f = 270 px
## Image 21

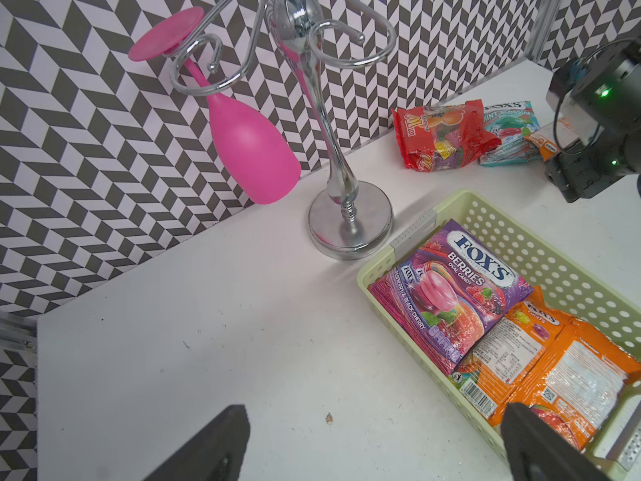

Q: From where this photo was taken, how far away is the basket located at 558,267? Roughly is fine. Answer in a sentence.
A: In this image, the depth of the basket located at 558,267 is roughly 11 inches.
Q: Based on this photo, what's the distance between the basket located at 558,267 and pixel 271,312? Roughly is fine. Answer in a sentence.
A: The vector from the basket located at 558,267 to pixel 271,312 has a length of 15 inches.
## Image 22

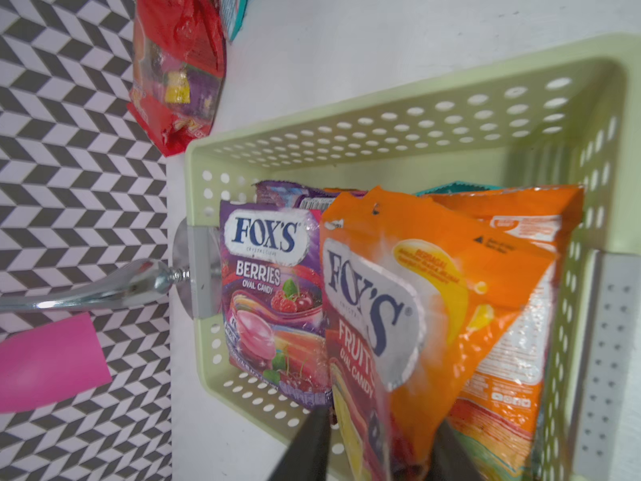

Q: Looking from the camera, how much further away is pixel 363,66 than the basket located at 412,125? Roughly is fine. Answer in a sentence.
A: The difference in camera distance, pixel 363,66 minus the basket located at 412,125, is 3 inches.
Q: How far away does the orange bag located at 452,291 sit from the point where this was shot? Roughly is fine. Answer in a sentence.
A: From the viewpoint of this photo, the orange bag located at 452,291 is 3 inches away.
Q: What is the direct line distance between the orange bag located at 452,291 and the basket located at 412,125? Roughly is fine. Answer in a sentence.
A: The actual distance between the orange bag located at 452,291 and the basket located at 412,125 is close to 4 inches.
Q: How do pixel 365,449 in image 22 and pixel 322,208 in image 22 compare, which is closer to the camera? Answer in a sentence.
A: Depth-wise, of pixel 365,449 in image 22 and pixel 322,208 in image 22, the nearer is pixel 365,449 in image 22.
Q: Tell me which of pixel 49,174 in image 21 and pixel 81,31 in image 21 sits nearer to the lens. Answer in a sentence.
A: Between pixel 49,174 in image 21 and pixel 81,31 in image 21, the lens is nearest to pixel 81,31 in image 21.
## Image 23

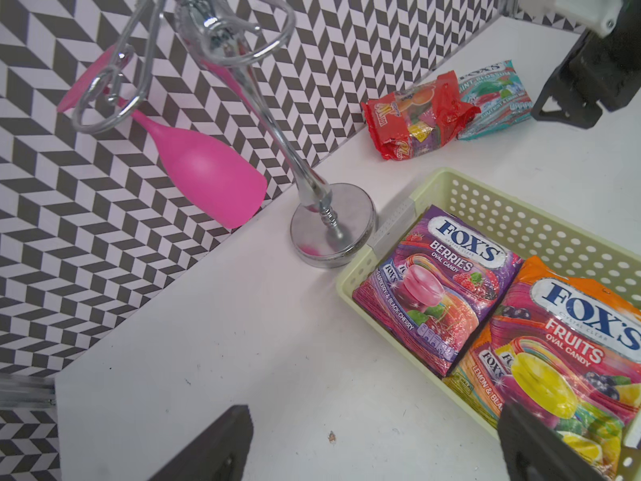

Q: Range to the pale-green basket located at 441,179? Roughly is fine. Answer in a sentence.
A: From the viewpoint of this photo, the pale-green basket located at 441,179 is 13 inches away.
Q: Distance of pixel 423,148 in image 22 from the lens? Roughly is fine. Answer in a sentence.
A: Seen from the camera, pixel 423,148 in image 22 lies at a depth of 7 inches.
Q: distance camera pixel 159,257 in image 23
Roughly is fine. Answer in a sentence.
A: The depth of pixel 159,257 in image 23 is 20 inches.
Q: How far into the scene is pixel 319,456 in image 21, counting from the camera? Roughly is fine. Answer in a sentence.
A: The distance from the camera to pixel 319,456 in image 21 is 12 inches.
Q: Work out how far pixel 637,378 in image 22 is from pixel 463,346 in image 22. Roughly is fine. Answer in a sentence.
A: Going straight from pixel 637,378 in image 22 to pixel 463,346 in image 22 covers 6 inches.
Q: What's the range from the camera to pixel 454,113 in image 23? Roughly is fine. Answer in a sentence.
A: The camera sees pixel 454,113 in image 23 at a depth of 17 inches.
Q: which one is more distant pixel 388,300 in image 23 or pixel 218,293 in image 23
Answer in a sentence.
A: Of pixel 388,300 in image 23 and pixel 218,293 in image 23, the one sitting further away is pixel 218,293 in image 23.
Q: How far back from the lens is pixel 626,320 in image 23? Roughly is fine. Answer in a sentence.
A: The depth of pixel 626,320 in image 23 is 7 inches.
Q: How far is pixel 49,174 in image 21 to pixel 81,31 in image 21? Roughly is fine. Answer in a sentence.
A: The estimated distance from pixel 81,31 in image 21 to pixel 49,174 in image 21 is 6 inches.
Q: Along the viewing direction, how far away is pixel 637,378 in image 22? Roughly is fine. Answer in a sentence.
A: Pixel 637,378 in image 22 lies at roughly 5 inches from the camera.
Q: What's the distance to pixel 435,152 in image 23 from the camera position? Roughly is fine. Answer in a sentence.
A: Pixel 435,152 in image 23 appears at a camera distance of 18 inches.
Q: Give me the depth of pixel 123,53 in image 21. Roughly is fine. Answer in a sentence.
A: Along the camera's viewing axis, pixel 123,53 in image 21 is 14 inches out.
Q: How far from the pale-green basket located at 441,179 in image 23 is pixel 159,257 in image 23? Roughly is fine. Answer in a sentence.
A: The distance of pixel 159,257 in image 23 from the pale-green basket located at 441,179 in image 23 is about 18 inches.
